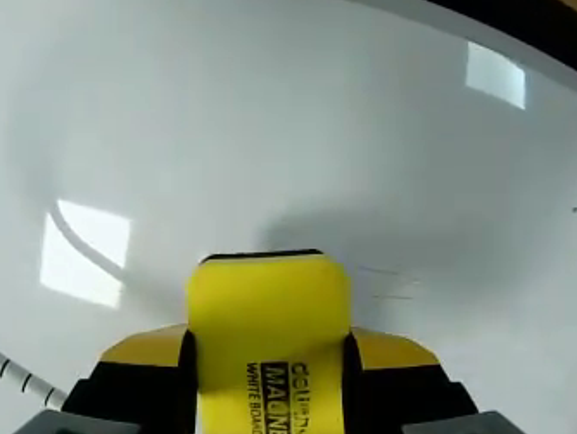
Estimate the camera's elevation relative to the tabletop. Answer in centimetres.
17.2
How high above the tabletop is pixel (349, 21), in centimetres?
0.0
